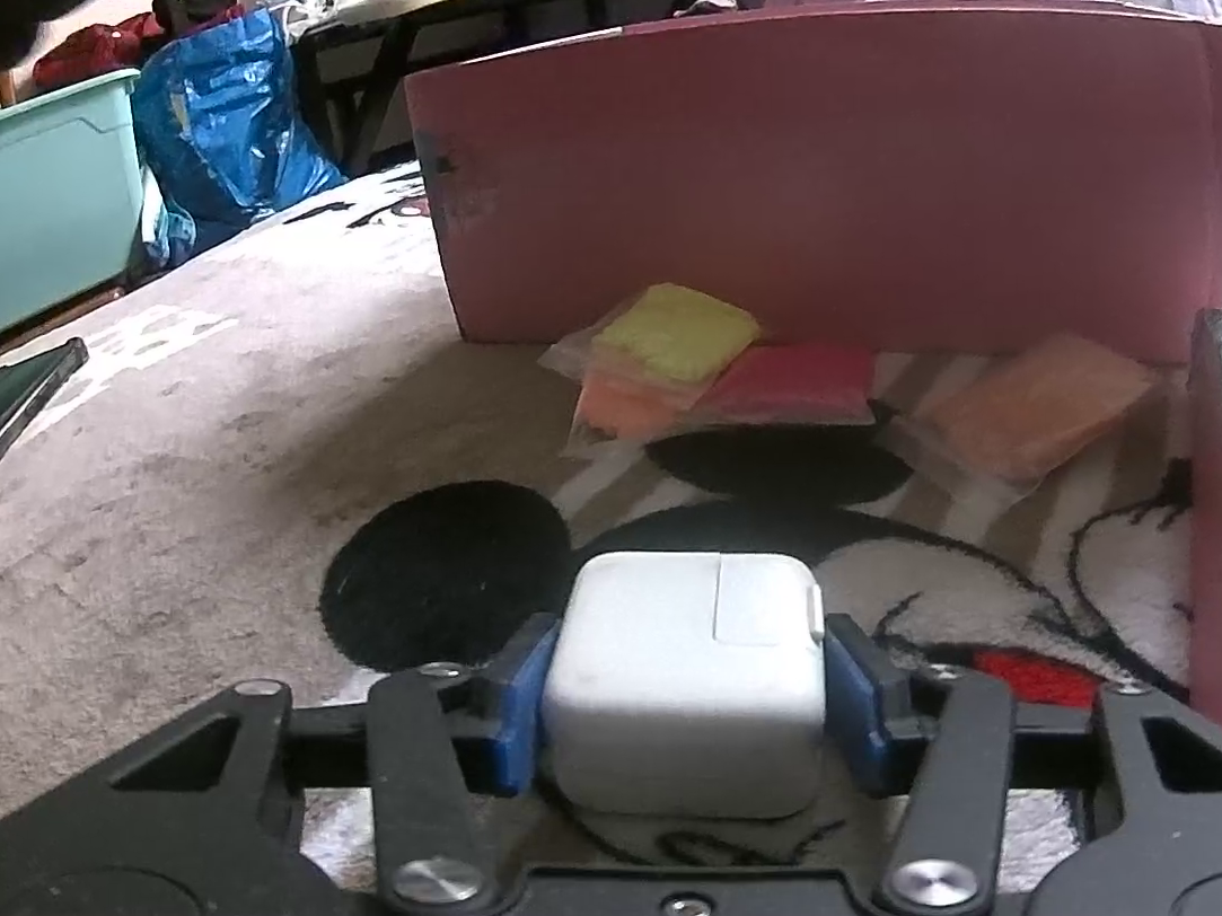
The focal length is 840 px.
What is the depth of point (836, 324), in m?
0.261
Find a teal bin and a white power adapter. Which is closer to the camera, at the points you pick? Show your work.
Teal bin: at (9, 214), depth ≈ 81.1 cm
White power adapter: at (686, 703), depth ≈ 10.4 cm
Compare the depths: 10.4 < 81.1
Closer: white power adapter
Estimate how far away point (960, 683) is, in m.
0.091
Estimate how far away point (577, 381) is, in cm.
26.8
